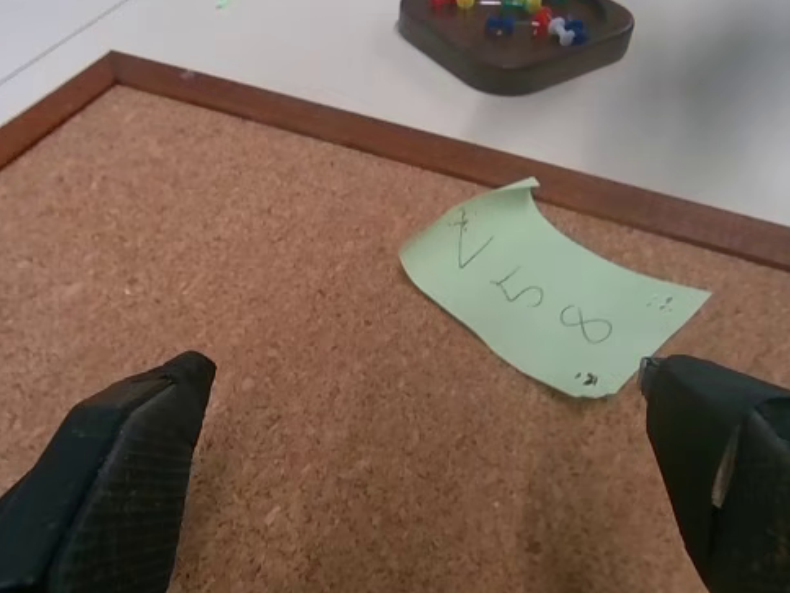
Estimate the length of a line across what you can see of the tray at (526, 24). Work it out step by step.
Actual size ~ 9.1 cm
Opposite edges: (423, 52), (612, 1)
Size in the image = sqrt((612 - 423)**2 + (52 - 1)**2) = 196 px
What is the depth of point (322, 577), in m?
0.131
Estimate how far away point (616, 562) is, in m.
0.132
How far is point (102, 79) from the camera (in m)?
0.255
